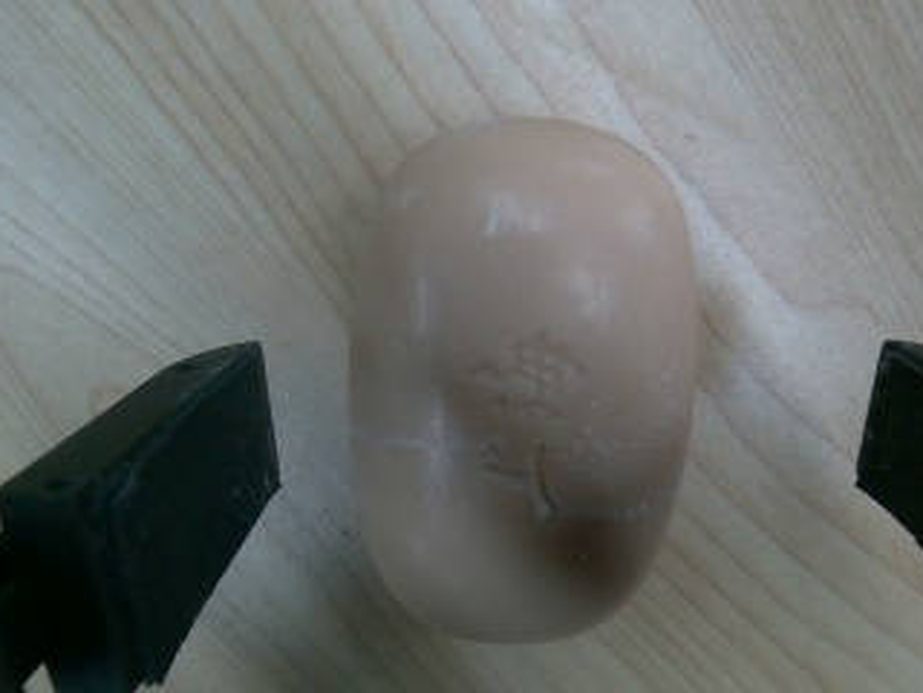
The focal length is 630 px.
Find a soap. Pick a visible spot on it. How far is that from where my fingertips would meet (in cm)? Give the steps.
Where the fingertips would meet: at (582, 382), depth ≈ 11.2 cm
Soap: at (529, 376), depth ≈ 9.2 cm
Forward = object depth - fingertip depth = 9.2 - 11.2 = -2.0 cm
Right of the fingertips ≈ -0.9 cm
Down from the fingertips ≈ -0.2 cm
Total distance = √(forward² + right² + down²) = √((-2.0)² + (-0.9)² + (-0.2)²) = 2.2 cm
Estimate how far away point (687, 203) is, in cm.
11.6
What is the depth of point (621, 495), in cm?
9.2
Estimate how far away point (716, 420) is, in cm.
12.5
